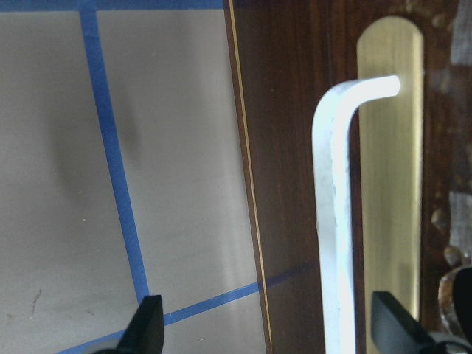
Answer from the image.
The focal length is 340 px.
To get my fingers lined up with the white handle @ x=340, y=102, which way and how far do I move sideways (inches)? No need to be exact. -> 1 inch to the right
